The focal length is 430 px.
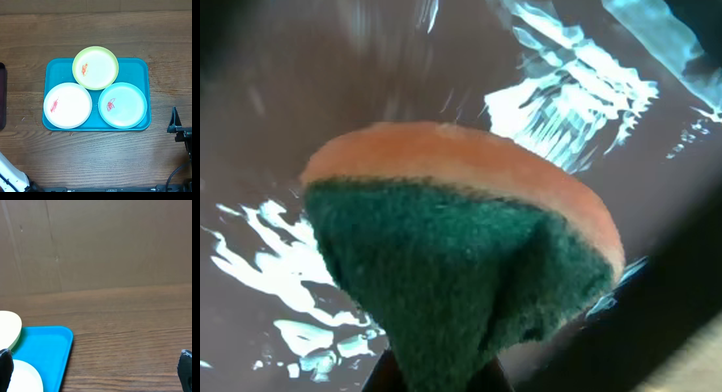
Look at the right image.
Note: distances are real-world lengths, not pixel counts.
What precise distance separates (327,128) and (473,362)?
4.12 inches

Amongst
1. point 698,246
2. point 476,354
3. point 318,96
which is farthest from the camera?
point 698,246

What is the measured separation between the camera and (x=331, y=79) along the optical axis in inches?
5.52

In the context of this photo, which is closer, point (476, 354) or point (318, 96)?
point (476, 354)

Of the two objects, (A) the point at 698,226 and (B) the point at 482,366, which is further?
(A) the point at 698,226

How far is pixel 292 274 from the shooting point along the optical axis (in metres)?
0.166

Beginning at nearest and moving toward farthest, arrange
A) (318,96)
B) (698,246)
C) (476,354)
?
1. (476,354)
2. (318,96)
3. (698,246)

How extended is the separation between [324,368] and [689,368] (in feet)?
0.562

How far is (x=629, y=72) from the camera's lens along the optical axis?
0.491 ft

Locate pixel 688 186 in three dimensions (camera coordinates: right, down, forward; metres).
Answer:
(0.088, -0.004, 0.168)

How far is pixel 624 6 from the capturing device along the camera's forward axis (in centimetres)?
14.1

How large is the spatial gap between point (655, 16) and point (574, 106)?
38 millimetres

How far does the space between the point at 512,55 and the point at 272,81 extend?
8.1 cm

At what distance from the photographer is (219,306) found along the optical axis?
168 mm

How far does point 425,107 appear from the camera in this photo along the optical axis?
0.483 feet

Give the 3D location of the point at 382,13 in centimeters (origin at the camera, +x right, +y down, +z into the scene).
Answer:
(-2.5, -5.8, 13.4)

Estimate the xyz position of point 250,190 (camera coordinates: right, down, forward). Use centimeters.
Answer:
(-7.8, -0.2, 15.2)

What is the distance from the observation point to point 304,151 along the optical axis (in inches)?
5.84

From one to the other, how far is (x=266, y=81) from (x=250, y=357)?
0.118 metres

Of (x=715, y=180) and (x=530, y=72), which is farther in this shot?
(x=715, y=180)

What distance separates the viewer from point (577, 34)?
14.3cm

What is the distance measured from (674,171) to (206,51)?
171 millimetres

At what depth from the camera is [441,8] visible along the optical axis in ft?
0.444
